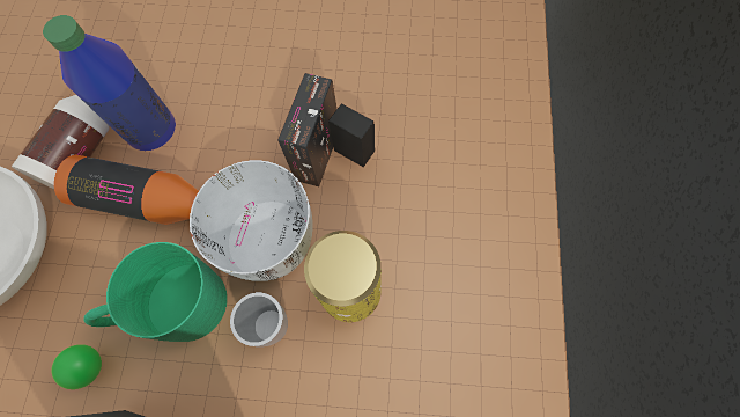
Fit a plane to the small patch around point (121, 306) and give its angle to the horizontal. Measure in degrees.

89

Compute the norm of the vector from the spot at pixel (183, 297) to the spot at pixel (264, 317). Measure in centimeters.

9.1

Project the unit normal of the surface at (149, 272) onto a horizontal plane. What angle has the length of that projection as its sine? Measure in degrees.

87

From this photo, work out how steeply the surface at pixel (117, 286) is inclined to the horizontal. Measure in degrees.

89

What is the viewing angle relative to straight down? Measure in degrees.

20

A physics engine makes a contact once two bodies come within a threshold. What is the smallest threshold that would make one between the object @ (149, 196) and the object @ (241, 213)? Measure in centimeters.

0.9

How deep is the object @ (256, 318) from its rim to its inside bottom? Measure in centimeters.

5.8

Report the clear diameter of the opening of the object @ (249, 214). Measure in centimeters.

11.2

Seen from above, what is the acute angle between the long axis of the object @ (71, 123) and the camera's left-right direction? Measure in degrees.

67

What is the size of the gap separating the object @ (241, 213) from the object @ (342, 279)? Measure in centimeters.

1.9

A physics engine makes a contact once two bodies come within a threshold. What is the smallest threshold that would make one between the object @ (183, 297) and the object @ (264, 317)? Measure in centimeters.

2.6

